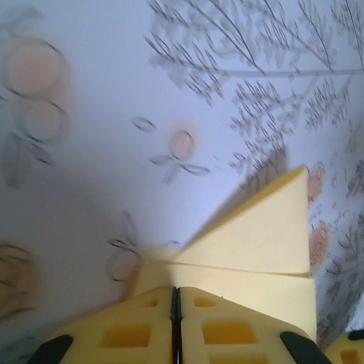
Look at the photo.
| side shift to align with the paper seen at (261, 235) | 3.4 cm to the right |
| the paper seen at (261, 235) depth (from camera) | 12.1 cm |
